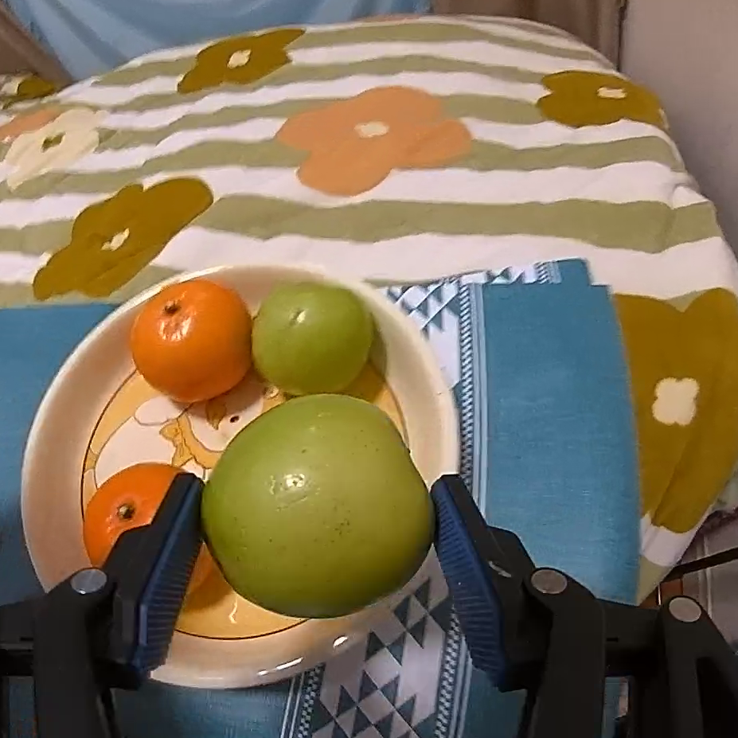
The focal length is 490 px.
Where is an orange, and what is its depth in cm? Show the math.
Location: (192, 333)
Opposite edges: (178, 282), (207, 399)
Apparent size = sqrt((207 - 178)**2 + (399 - 282)**2) = 121 px
True size ~ 5.5 cm
Depth = focal length * true size / apparent size = 490 * 5.5 / 121 = 22.3 cm
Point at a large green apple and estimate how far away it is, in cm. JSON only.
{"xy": [315, 501], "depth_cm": 9.4}
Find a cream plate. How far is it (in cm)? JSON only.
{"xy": [99, 419], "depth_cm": 24.3}
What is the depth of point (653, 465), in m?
0.352
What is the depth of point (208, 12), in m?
1.155
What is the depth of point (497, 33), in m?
0.790
